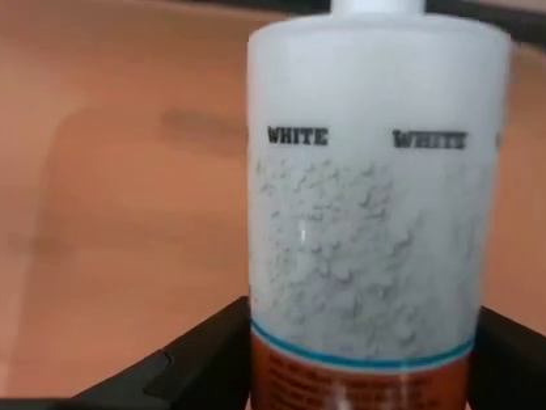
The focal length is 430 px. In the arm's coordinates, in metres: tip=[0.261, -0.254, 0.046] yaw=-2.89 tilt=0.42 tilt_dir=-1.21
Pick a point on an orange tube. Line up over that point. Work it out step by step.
Orange tube: pixel (377, 197)
Where the gripper would land: (354, 310)
Gap right in the image ≈ 0.001 m
Gap up in the image ≈ 0.021 m
Image right, in the arm's axes = (cos(yaw), sin(yaw)) = (cos(-2.89), sin(-2.89)) = (-0.969, -0.249)
Image up, in the arm's axes = (-sin(yaw), cos(yaw)) = (0.249, -0.969)
Move = gap right · image right + gap up · image up = 0.001 · (-0.969, -0.249) + 0.021 · (0.249, -0.969) = (0.004, -0.021) m
Goal = tip + move = (0.261, -0.254) + (0.004, -0.021) = (0.265, -0.275) m
Length of the move = √(0.004² + (-0.021)²) = 0.021 m
Lined up before moving (within 0.02 m)? 0.021 ≥ 0.02, so no
